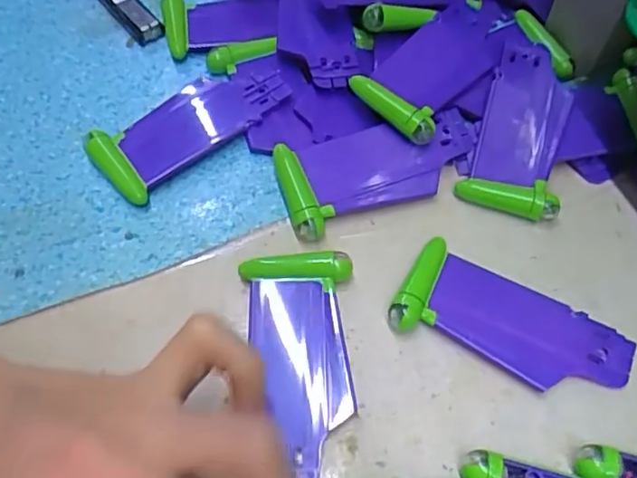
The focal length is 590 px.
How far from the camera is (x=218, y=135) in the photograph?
0.276m

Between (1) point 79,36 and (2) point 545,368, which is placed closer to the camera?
(2) point 545,368

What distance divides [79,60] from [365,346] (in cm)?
20.6

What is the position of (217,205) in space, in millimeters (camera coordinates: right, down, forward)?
(-44, -15, 259)

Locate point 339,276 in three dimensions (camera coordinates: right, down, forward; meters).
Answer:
(0.009, 0.015, 0.237)

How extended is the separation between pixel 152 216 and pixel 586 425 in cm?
19.1

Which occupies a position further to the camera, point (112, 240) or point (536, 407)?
point (112, 240)

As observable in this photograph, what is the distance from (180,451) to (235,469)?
0.63 inches

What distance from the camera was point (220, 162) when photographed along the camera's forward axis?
0.892ft

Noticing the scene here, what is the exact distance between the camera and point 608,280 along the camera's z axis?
0.241 m

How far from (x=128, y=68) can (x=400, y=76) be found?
13.7 centimetres

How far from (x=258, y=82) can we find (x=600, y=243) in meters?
0.172

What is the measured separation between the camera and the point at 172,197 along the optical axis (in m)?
0.262

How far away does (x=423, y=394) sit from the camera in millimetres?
218

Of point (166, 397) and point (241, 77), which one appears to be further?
point (241, 77)

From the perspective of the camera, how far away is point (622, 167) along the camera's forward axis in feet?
0.878

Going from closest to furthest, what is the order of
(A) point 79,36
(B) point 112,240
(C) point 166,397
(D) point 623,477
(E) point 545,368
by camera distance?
(C) point 166,397, (D) point 623,477, (E) point 545,368, (B) point 112,240, (A) point 79,36

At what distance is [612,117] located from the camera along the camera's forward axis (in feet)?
0.878

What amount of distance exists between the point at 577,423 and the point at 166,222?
18.2 cm

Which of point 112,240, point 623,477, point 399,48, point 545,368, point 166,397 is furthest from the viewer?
point 399,48

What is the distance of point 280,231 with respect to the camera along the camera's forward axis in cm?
25.4

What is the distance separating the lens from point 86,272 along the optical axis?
24.2 cm

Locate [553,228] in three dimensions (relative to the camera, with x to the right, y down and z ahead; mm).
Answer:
(104, -5, 255)
